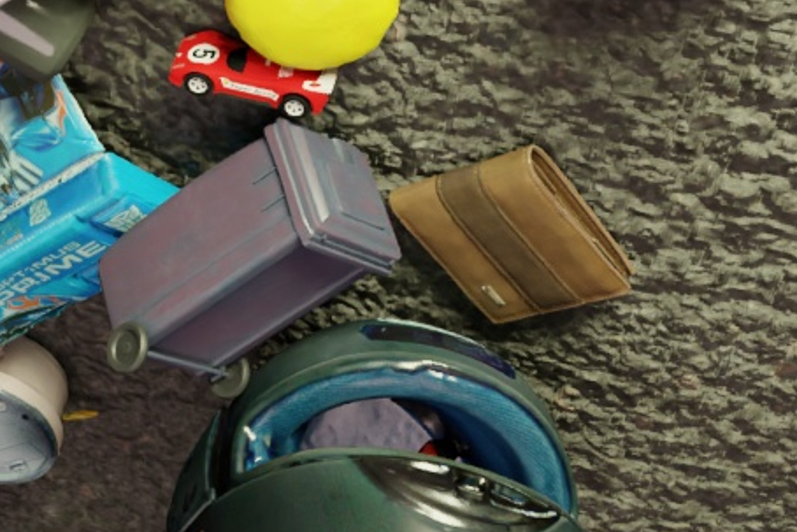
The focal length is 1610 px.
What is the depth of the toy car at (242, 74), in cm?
89.1
